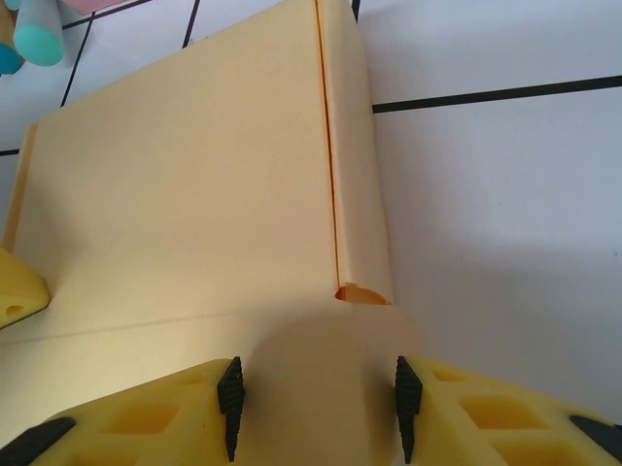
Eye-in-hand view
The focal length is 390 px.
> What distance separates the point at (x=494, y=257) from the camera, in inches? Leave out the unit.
4.6
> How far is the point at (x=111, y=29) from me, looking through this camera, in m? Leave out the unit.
0.251
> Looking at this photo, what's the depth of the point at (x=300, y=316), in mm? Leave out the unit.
92
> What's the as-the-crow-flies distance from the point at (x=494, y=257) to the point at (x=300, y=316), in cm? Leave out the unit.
6.5
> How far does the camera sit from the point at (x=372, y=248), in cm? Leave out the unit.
11.0
